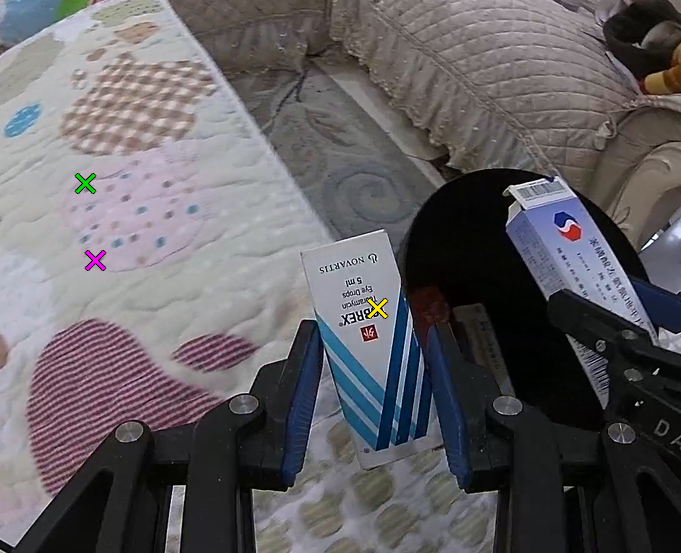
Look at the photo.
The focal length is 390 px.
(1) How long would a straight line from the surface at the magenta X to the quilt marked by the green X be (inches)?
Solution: The distance is about 2.4 inches.
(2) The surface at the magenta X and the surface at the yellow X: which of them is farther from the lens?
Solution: The surface at the magenta X sits farther back.
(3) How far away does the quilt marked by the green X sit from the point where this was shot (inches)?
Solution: It's 8.1 inches away.
